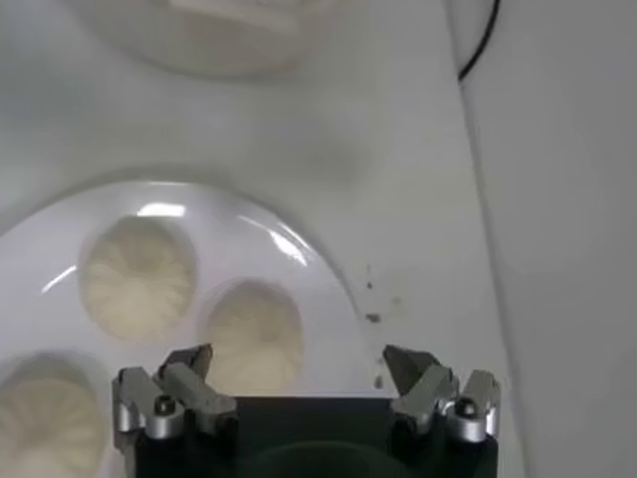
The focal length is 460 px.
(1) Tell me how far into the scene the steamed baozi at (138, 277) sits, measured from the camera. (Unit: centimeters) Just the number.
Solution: 32.9
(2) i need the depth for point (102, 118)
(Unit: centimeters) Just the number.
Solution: 35.3
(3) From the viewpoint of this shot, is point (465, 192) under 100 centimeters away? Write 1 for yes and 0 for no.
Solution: 1
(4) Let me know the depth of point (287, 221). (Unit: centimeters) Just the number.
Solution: 40.1
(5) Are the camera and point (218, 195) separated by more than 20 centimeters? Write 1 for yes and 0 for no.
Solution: 1
